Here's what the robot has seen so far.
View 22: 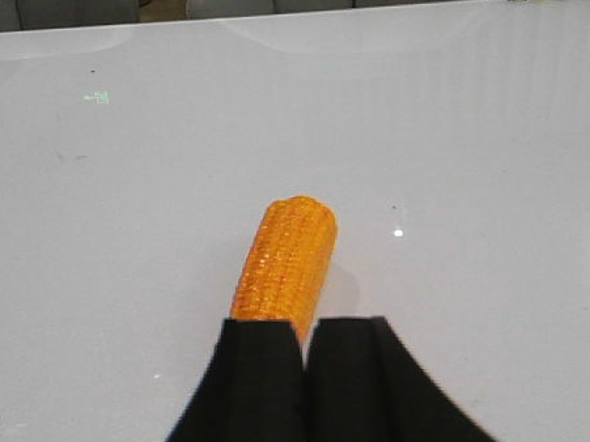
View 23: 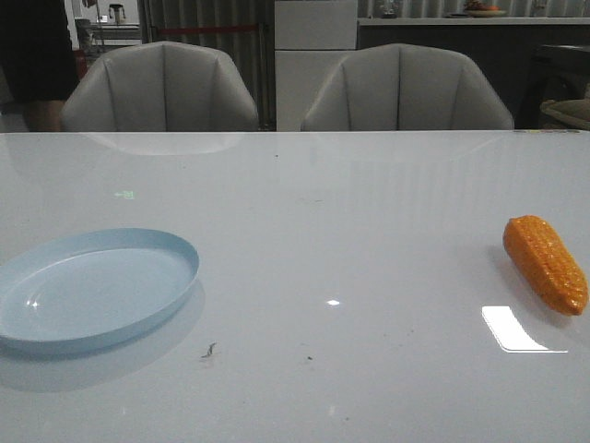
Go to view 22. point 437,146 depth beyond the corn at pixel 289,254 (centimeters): 17.0
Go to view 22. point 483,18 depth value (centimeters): 76.4
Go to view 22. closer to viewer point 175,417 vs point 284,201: point 175,417
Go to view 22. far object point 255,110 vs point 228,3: point 228,3
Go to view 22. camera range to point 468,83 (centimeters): 61.1
